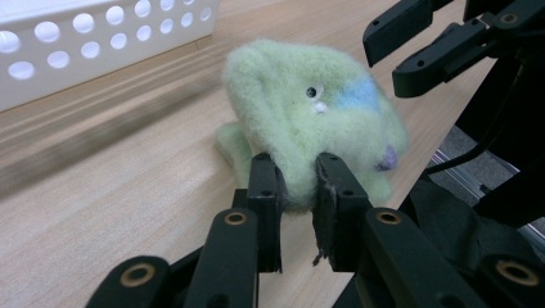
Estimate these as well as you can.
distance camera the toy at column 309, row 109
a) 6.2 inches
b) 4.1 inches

b) 4.1 inches

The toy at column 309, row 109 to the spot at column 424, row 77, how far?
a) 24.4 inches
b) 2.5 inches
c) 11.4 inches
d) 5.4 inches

b) 2.5 inches

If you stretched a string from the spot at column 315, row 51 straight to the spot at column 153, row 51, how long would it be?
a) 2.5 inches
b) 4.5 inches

b) 4.5 inches

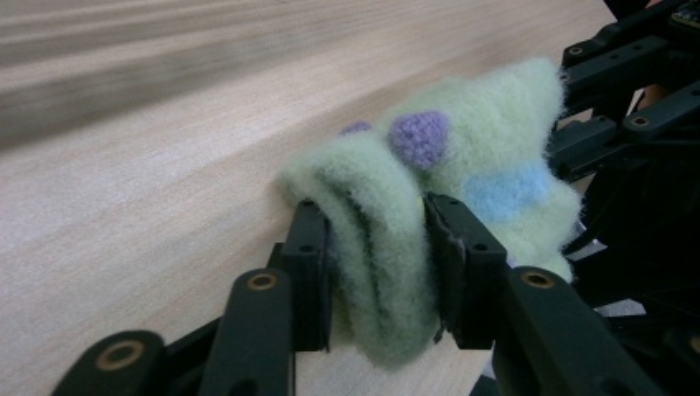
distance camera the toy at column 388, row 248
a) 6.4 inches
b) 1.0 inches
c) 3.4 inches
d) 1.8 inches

c) 3.4 inches

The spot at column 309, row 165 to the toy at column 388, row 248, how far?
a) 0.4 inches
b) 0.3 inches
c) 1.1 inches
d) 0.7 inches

c) 1.1 inches

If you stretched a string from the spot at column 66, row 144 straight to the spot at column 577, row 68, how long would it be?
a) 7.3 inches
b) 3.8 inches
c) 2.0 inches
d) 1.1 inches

a) 7.3 inches

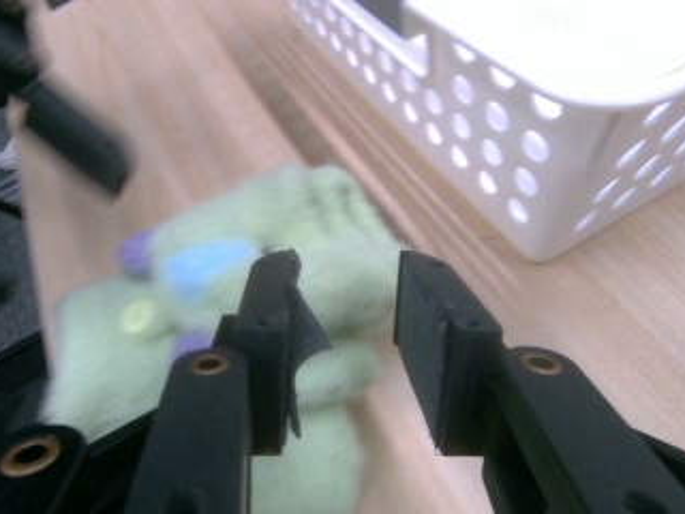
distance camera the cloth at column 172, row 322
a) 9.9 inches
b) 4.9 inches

b) 4.9 inches

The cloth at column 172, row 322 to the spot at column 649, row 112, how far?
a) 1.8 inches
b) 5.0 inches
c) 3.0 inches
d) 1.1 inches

b) 5.0 inches

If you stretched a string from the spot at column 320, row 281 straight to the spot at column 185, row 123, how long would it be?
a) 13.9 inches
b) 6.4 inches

b) 6.4 inches

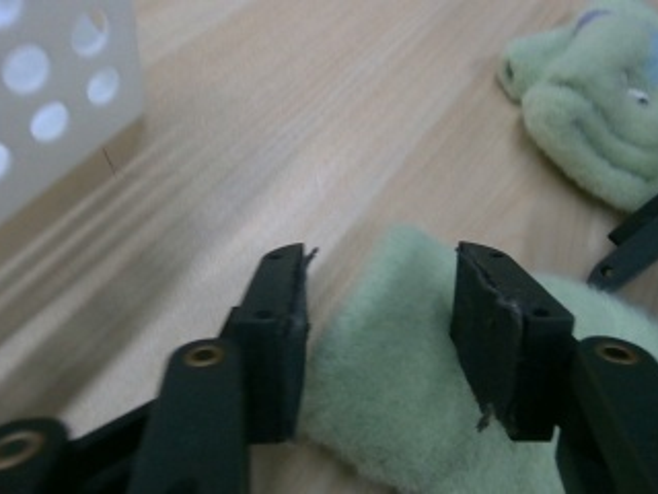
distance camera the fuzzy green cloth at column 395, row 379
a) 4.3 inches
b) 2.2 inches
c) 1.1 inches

a) 4.3 inches

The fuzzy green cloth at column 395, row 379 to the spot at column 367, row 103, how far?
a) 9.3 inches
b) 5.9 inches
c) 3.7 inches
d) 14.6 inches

c) 3.7 inches

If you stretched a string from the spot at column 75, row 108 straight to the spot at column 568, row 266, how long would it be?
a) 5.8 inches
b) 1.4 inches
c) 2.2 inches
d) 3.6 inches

a) 5.8 inches

